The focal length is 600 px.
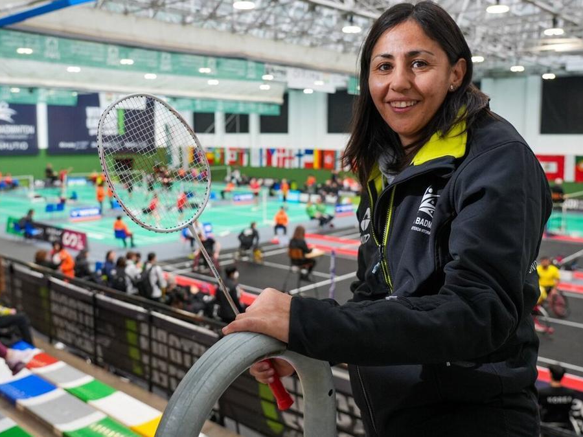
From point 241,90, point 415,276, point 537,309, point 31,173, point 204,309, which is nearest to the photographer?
point 415,276

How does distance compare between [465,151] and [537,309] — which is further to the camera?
[537,309]

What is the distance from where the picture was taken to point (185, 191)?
7.23 ft

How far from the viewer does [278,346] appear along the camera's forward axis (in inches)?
42.1

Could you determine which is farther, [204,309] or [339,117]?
[339,117]

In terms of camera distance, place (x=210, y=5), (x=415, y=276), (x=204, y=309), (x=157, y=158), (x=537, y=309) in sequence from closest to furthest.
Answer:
(x=415, y=276)
(x=157, y=158)
(x=204, y=309)
(x=537, y=309)
(x=210, y=5)

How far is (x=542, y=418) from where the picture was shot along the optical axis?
6.34 meters

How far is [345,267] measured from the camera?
18.0 meters

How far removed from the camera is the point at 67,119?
42.0 m

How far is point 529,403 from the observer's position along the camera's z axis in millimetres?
1290

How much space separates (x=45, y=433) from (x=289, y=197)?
29286mm

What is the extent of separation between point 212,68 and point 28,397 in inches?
480

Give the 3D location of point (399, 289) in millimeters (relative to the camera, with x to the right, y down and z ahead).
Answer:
(227, 149, 1254)

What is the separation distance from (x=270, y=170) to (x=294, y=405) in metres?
38.1

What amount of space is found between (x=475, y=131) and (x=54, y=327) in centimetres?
853

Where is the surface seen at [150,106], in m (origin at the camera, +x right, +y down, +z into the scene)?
(-0.46, -0.37, 1.97)

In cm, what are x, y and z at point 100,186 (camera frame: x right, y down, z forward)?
(-880, -146, 2753)

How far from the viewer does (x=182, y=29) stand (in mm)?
15748

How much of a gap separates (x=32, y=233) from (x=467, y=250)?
71.9ft

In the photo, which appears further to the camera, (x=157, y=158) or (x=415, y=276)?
(x=157, y=158)

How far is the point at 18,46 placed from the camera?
12.1m

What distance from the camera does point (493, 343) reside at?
1.06 m

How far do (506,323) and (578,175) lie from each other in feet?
109
